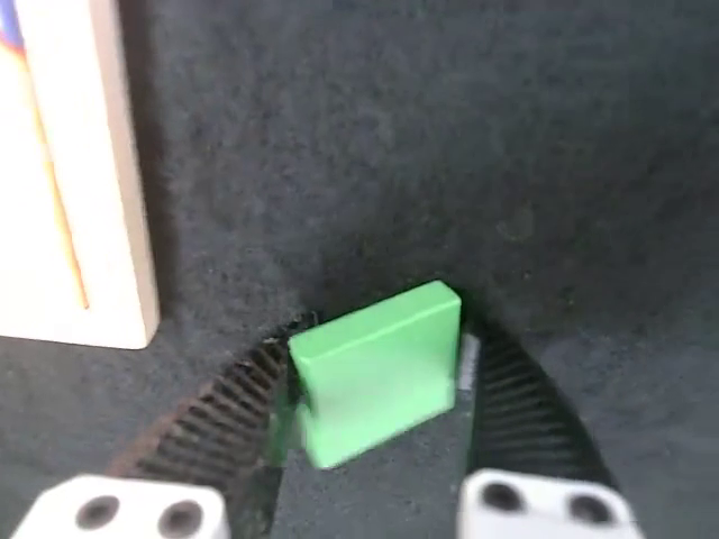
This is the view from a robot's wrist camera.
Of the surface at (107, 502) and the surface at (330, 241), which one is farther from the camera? surface at (330, 241)
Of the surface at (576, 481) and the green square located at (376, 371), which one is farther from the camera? green square located at (376, 371)
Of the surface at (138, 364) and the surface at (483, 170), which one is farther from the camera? surface at (138, 364)
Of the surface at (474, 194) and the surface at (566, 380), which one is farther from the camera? surface at (566, 380)
